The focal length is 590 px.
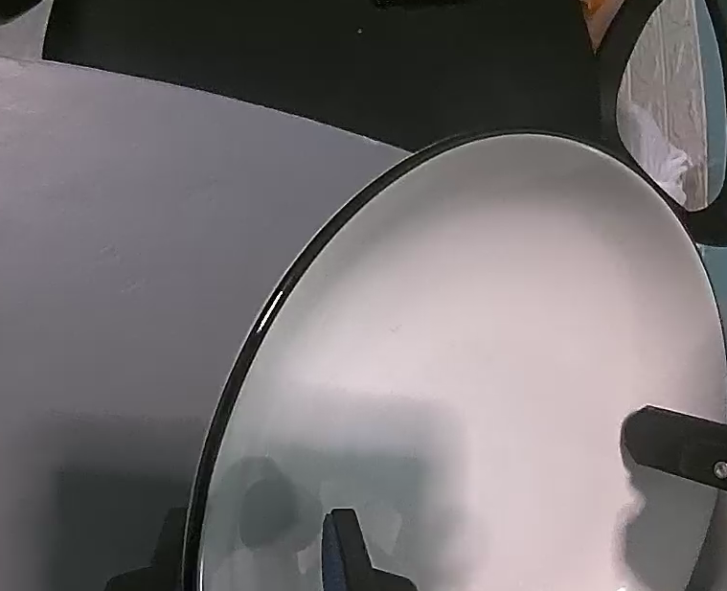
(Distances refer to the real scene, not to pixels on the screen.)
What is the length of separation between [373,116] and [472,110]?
9.0 cm

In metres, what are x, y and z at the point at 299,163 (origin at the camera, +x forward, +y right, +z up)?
(0.158, -0.017, 0.037)

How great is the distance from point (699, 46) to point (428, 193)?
838 mm

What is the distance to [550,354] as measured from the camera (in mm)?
150

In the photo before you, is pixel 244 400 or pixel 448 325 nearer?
pixel 244 400

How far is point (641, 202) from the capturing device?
0.140 metres

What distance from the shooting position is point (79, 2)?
12.54 inches

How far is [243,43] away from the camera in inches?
14.62

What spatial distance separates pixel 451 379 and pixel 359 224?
48 millimetres

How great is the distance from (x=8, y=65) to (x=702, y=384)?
22.1 centimetres

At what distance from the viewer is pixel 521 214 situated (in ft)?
0.428

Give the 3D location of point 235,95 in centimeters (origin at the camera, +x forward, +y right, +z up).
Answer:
(37.0, -8.1, 13.5)

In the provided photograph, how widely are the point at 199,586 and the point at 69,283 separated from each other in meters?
0.082

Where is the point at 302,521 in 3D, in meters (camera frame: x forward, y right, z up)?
(0.112, -0.012, -0.046)

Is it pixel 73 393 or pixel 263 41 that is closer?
pixel 73 393

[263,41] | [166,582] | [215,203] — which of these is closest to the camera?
[166,582]

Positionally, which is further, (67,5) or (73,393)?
(67,5)

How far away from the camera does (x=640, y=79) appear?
2.627 feet

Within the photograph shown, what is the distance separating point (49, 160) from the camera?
128 millimetres

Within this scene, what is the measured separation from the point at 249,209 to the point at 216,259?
1.6 cm

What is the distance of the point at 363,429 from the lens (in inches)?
4.80

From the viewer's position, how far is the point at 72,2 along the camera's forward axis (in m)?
0.318

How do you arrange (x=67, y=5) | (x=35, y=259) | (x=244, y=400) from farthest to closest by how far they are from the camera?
(x=67, y=5), (x=35, y=259), (x=244, y=400)
